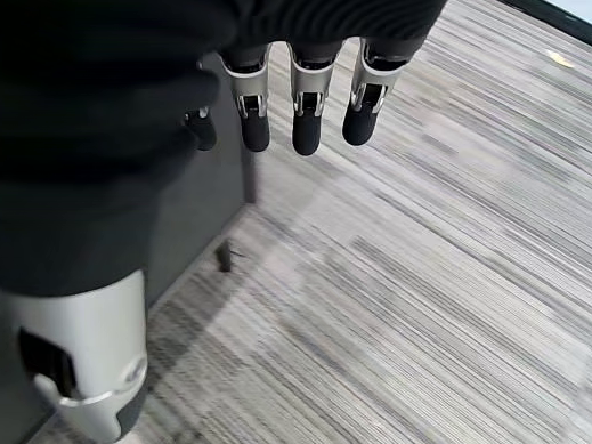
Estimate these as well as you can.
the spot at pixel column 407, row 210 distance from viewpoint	75.1 cm
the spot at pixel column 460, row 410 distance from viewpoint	58.4 cm
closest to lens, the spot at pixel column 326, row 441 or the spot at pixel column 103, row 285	the spot at pixel column 103, row 285
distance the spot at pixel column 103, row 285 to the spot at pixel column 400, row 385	62.0 cm
